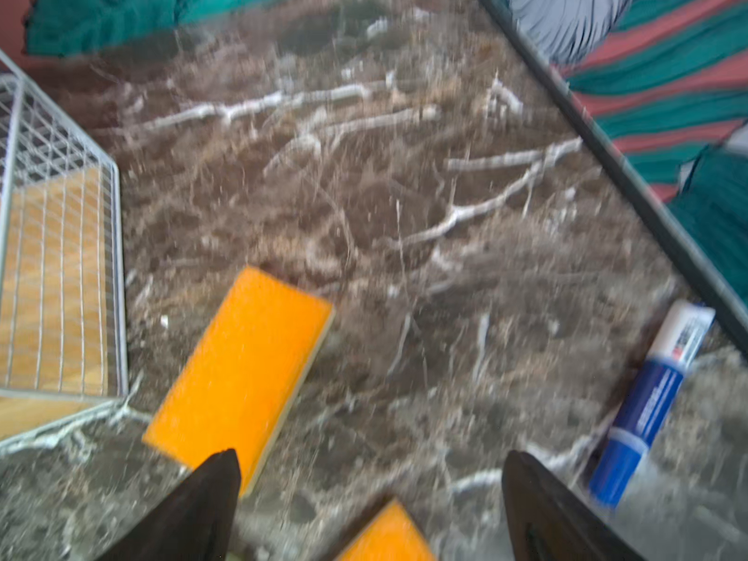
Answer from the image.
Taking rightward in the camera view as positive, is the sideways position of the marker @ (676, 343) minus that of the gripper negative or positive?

positive

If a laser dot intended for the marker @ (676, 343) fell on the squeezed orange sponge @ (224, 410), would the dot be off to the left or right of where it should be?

left

